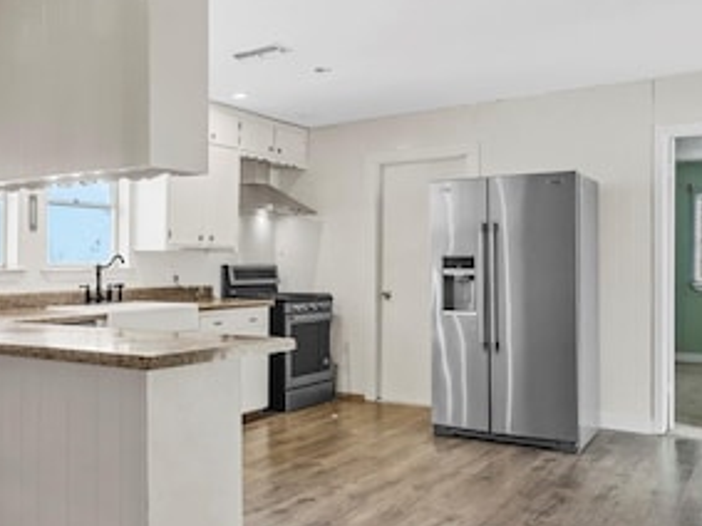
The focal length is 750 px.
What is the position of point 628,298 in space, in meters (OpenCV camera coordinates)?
(1.85, 0.25, 5.85)

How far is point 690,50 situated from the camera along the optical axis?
5101 millimetres

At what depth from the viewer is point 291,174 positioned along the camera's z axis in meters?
7.00

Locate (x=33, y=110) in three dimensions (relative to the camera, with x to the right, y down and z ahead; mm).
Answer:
(-1179, -572, 2625)

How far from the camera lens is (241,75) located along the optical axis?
4999mm

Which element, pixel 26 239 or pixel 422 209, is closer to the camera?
pixel 26 239

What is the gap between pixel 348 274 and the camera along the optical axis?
267 inches

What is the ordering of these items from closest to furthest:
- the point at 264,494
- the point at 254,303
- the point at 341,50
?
the point at 264,494
the point at 341,50
the point at 254,303

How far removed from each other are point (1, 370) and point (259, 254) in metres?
4.23

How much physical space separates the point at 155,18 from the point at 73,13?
0.37m

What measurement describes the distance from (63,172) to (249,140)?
359 cm

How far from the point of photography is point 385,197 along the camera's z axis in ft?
22.0

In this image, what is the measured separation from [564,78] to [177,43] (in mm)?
3746

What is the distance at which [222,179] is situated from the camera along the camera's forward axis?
579 centimetres

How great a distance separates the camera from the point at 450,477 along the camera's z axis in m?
4.43

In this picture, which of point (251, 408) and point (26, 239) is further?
point (251, 408)

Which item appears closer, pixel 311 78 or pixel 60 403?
pixel 60 403

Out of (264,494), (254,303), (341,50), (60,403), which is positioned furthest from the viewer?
(254,303)

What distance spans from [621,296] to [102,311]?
3.68m

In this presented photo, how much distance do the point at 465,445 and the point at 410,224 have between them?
2.04m

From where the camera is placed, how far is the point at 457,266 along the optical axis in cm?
557

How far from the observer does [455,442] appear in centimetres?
533

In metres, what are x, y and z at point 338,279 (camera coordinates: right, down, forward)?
(-0.15, 0.14, 6.82)
